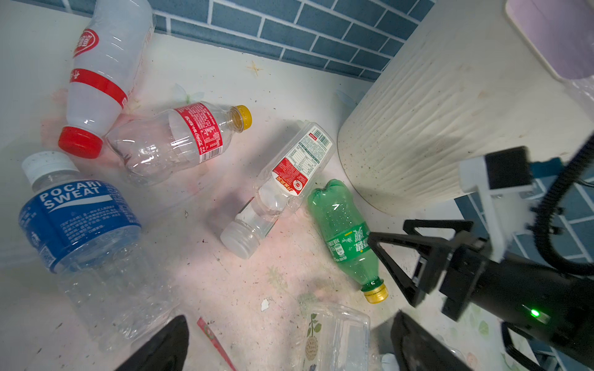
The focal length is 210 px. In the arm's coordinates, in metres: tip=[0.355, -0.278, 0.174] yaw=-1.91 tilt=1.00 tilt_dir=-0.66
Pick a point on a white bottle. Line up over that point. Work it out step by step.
White bottle: at (114, 39)
Where the gripper would land: (224, 312)
Error right in the picture ≈ -0.163 m
Error up in the picture ≈ 0.255 m
Picture right, in the arm's axes = (cos(yaw), sin(yaw)) = (cos(-1.91), sin(-1.91)) = (-0.333, -0.943)
Picture up, in the arm's axes = (-sin(yaw), cos(yaw)) = (0.943, -0.333)
Move = error right × picture right + error up × picture up = -0.163 × (-0.333, -0.943) + 0.255 × (0.943, -0.333) = (0.295, 0.069) m
New position = tip + move = (0.355, -0.278) + (0.295, 0.069) = (0.650, -0.209) m
Length of the move = √(0.295² + 0.069²) = 0.303 m
Lined up before the move (within 0.02 m)? 0.303 ≥ 0.02, so no
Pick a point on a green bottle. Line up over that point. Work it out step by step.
Green bottle: at (333, 209)
Where the gripper would land: (224, 312)
Error right in the picture ≈ 0.123 m
Error up in the picture ≈ 0.119 m
Picture right, in the arm's axes = (cos(yaw), sin(yaw)) = (cos(-1.91), sin(-1.91)) = (-0.333, -0.943)
Picture up, in the arm's axes = (-sin(yaw), cos(yaw)) = (0.943, -0.333)
Move = error right × picture right + error up × picture up = 0.123 × (-0.333, -0.943) + 0.119 × (0.943, -0.333) = (0.071, -0.156) m
New position = tip + move = (0.355, -0.278) + (0.071, -0.156) = (0.426, -0.434) m
Length of the move = √(0.071² + (-0.156)²) = 0.171 m
Lined up before the move (within 0.02 m)? 0.171 ≥ 0.02, so no
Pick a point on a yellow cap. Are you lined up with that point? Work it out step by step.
Yellow cap: at (246, 116)
Where the gripper would land: (224, 312)
Error right in the picture ≈ -0.010 m (measured parallel to the ground, though from here the point appears right of the landing spot)
Error up in the picture ≈ 0.220 m
Picture right, in the arm's axes = (cos(yaw), sin(yaw)) = (cos(-1.91), sin(-1.91)) = (-0.333, -0.943)
Picture up, in the arm's axes = (-sin(yaw), cos(yaw)) = (0.943, -0.333)
Move = error right × picture right + error up × picture up = -0.010 × (-0.333, -0.943) + 0.220 × (0.943, -0.333) = (0.211, -0.064) m
New position = tip + move = (0.355, -0.278) + (0.211, -0.064) = (0.566, -0.342) m
Length of the move = √(0.211² + (-0.064)²) = 0.220 m
Lined up (within 0.02 m)? 0.220 ≥ 0.02, so no
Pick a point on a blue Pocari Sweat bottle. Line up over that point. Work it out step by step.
Blue Pocari Sweat bottle: at (79, 224)
Where the gripper would land: (224, 312)
Error right in the picture ≈ -0.122 m
Error up in the picture ≈ 0.055 m
Picture right, in the arm's axes = (cos(yaw), sin(yaw)) = (cos(-1.91), sin(-1.91)) = (-0.333, -0.943)
Picture up, in the arm's axes = (-sin(yaw), cos(yaw)) = (0.943, -0.333)
Move = error right × picture right + error up × picture up = -0.122 × (-0.333, -0.943) + 0.055 × (0.943, -0.333) = (0.092, 0.097) m
New position = tip + move = (0.355, -0.278) + (0.092, 0.097) = (0.447, -0.181) m
Length of the move = √(0.092² + 0.097²) = 0.134 m
Lined up before the move (within 0.02 m)? 0.134 ≥ 0.02, so no
